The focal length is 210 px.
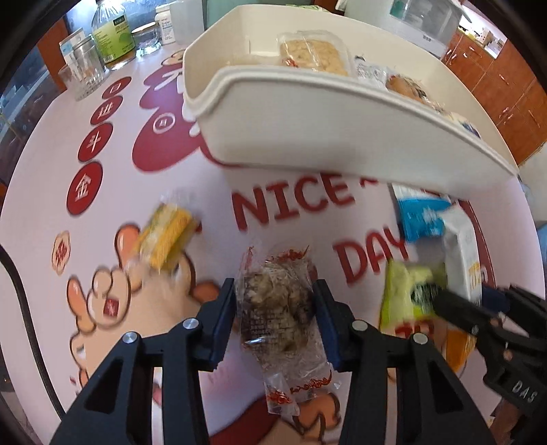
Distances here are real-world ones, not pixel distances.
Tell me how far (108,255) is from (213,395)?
0.128 meters

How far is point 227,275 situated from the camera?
13.1 cm

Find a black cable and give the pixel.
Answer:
[21,301]

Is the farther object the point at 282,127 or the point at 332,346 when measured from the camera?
the point at 282,127

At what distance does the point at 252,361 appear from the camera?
0.114 metres

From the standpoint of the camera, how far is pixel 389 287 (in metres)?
0.129

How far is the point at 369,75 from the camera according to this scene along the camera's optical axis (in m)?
0.154

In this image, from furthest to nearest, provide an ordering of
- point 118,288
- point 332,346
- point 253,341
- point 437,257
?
point 437,257 → point 118,288 → point 253,341 → point 332,346

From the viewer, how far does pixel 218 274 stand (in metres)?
0.131

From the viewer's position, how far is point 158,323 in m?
0.116

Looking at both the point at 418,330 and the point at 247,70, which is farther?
the point at 418,330

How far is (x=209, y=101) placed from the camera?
0.292ft

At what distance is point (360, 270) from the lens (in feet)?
0.454

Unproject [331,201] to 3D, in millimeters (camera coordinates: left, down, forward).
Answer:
(-45, -23, 154)

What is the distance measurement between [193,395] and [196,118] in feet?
0.431

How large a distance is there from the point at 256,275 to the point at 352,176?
11.9cm

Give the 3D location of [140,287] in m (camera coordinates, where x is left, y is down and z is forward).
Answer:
(0.092, 0.039, 0.123)

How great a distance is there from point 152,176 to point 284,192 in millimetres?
111
